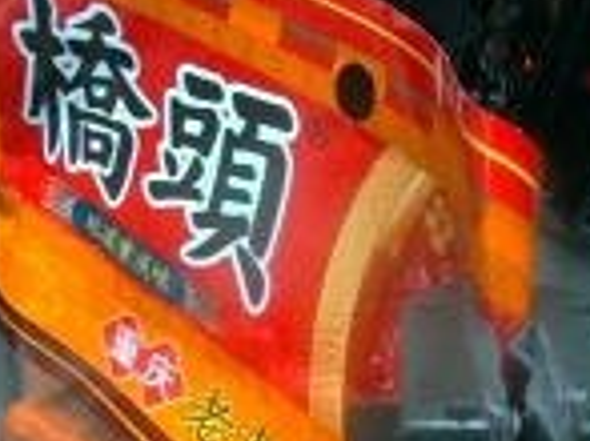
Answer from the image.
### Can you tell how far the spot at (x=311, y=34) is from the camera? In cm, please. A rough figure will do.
10 centimeters

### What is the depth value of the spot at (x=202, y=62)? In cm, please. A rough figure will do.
12 centimeters

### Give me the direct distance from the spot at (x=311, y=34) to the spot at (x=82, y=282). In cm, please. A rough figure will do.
8 centimeters

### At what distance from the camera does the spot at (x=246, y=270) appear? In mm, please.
125 millimeters

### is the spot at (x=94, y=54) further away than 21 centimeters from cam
No

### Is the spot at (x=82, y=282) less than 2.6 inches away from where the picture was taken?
No

